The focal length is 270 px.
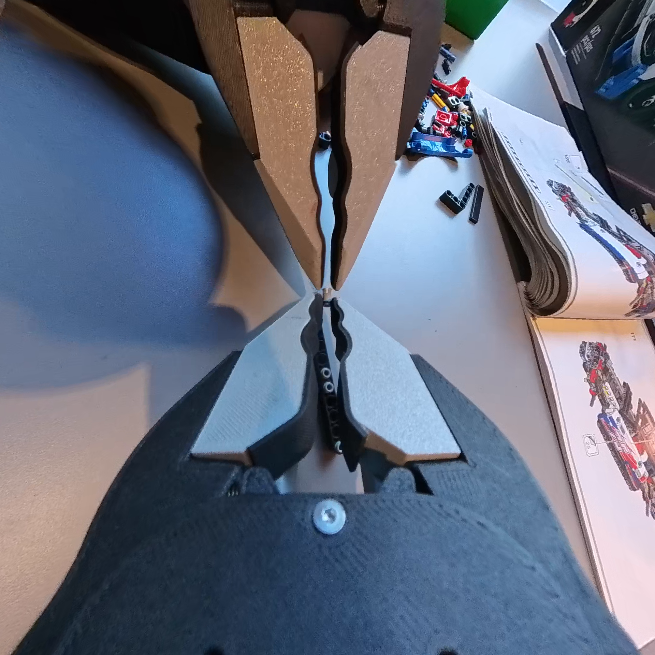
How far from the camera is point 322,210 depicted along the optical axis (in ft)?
0.641

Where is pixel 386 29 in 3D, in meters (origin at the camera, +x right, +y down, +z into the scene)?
(0.022, -0.112, 0.103)

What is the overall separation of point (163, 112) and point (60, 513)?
22.1 cm

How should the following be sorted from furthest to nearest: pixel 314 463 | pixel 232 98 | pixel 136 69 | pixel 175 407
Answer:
1. pixel 136 69
2. pixel 314 463
3. pixel 232 98
4. pixel 175 407

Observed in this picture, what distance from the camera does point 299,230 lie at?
0.125 metres

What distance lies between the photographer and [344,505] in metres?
0.052

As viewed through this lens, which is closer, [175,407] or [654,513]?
[175,407]

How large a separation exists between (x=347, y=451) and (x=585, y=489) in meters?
0.252

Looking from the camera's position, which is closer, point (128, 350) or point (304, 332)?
point (304, 332)

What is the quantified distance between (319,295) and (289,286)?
42mm

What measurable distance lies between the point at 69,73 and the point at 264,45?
5.93 inches

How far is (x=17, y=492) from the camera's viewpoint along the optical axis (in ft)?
0.349

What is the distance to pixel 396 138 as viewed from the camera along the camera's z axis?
11.7 cm

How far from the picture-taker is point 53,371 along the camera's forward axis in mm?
120

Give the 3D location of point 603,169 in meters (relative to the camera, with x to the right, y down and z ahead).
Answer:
(0.404, -0.232, 0.403)

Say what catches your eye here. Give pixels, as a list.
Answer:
- small tan peg (326, 292)

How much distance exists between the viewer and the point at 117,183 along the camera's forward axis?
15.3cm

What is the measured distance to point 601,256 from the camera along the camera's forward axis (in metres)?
0.231
